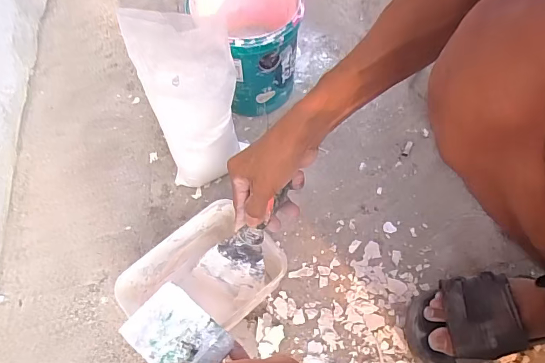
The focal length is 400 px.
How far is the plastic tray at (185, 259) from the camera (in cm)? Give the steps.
Edge pixels: (115, 301), (233, 208)
Physical span ≈ 20.3 cm
Span in the image = √((233 - 115)² + (301 - 208)²) = 150 px
Distance = focal length · physical span / span in the image = 400 · 20.3 / 150 = 54.1 cm
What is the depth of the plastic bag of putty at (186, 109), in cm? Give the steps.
Edge pixels: (135, 8), (203, 186)
Physical span ≈ 26.2 cm
Span in the image = √((203 - 135)² + (186 - 8)²) = 191 px
Distance = focal length · physical span / span in the image = 400 · 26.2 / 191 = 54.9 cm
